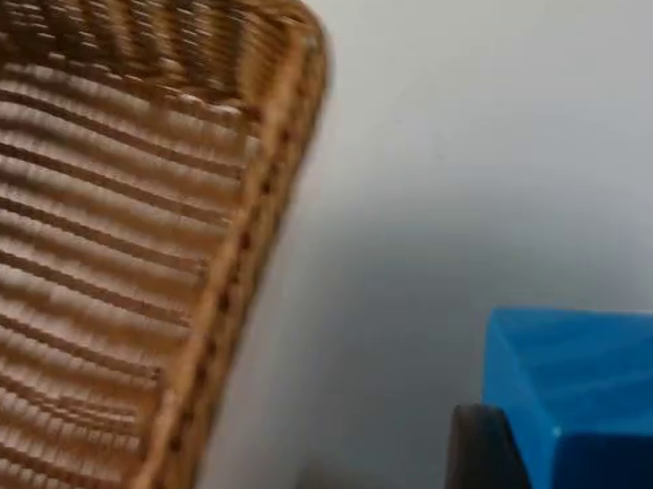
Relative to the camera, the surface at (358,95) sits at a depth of 48.4 centimeters.
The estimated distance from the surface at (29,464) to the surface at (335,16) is 31.2 centimeters.
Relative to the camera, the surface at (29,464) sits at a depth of 40.5 centimeters.
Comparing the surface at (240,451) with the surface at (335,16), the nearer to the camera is the surface at (240,451).
